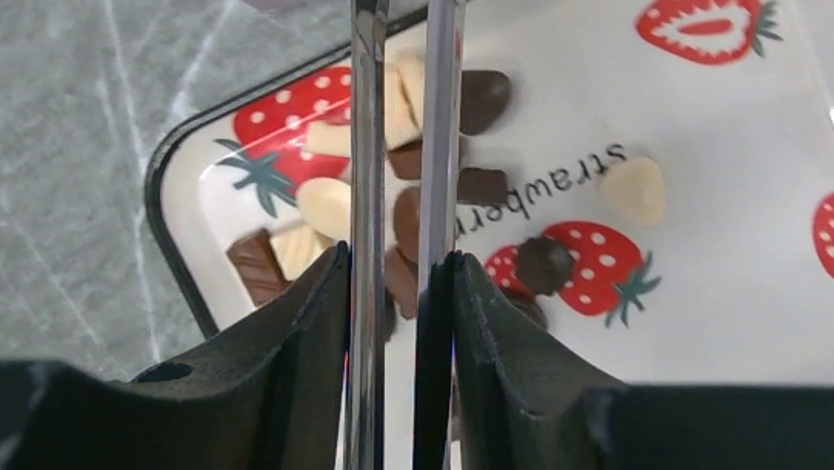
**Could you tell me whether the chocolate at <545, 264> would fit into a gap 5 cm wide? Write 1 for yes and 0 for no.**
1

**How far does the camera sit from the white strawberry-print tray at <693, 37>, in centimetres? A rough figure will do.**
29 cm

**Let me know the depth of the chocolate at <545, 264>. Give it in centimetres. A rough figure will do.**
29 cm

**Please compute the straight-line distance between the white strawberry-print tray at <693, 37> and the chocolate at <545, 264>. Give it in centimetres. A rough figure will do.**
13 cm

